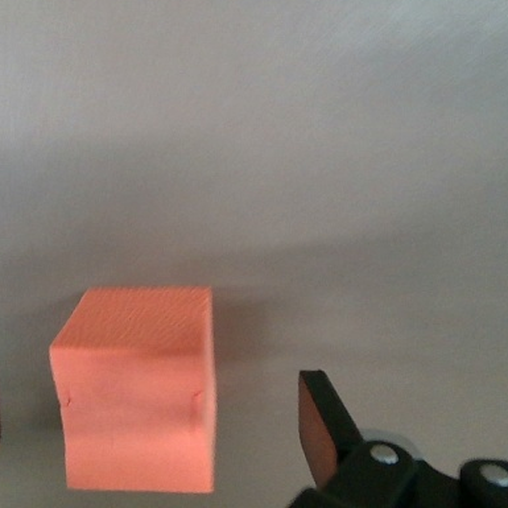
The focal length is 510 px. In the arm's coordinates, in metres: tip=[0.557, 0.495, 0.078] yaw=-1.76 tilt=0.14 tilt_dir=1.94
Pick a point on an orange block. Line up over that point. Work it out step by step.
Orange block: at (133, 350)
Where the gripper would land: (158, 350)
Offset right in the image ≈ -0.008 m
Offset up in the image ≈ 0.001 m
Image right, in the arm's axes = (cos(yaw), sin(yaw)) = (cos(-1.76), sin(-1.76)) = (-0.188, -0.982)
Image up, in the arm's axes = (-sin(yaw), cos(yaw)) = (0.982, -0.188)
Move = offset right · image right + offset up · image up = -0.008 · (-0.188, -0.982) + 0.001 · (0.982, -0.188) = (0.002, 0.008) m
New position = tip + move = (0.557, 0.495) + (0.002, 0.008) = (0.559, 0.503) m
Length of the move = √(0.002² + 0.008²) = 0.008 m
Lined up before the move (within 0.02 m)? 0.008 < 0.02, so yes
